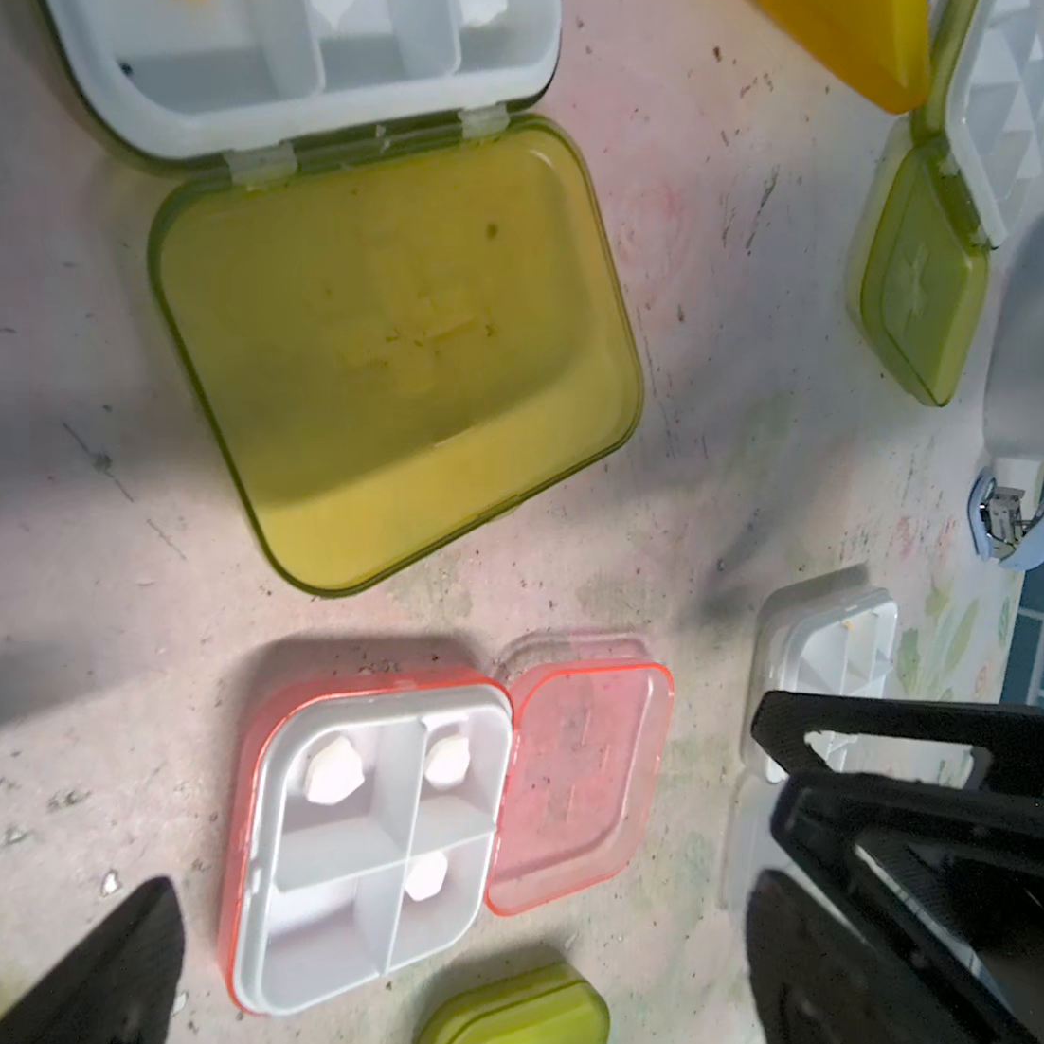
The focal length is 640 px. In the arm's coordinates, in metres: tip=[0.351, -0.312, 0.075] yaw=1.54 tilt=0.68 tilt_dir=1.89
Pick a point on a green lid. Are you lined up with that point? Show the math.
Green lid: pixel (544, 1008)
Where the gripper would land if lowered straight down: (333, 743)
Error right in the picture ≈ 0.069 m
Error up in the picture ≈ -0.117 m
Picture right, in the arm's axes = (cos(yaw), sin(yaw)) = (cos(1.54), sin(1.54)) = (0.031, 1.000)
Picture up, in the arm's axes = (-sin(yaw), cos(yaw)) = (-1.000, 0.031)
Move = error right × picture right + error up × picture up = 0.069 × (0.031, 1.000) + (-0.117) × (-1.000, 0.031) = (0.119, 0.065) m
Goal = tip + move = (0.351, -0.312) + (0.119, 0.065) = (0.470, -0.247) m
Length of the move = √(0.119² + 0.065²) = 0.136 m
Lined up (within 0.02 m)? 0.136 ≥ 0.02, so no
